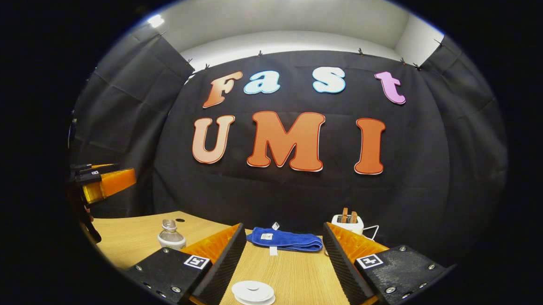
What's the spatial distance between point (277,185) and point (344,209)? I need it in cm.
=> The distance is about 32.5 cm.
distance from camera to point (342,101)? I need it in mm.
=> Its depth is about 673 mm.
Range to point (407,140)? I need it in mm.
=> Roughly 502 mm.
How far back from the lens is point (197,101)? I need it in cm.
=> It's 97.9 cm away.
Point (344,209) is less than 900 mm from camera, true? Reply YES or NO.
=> YES
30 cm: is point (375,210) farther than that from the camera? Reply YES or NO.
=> YES
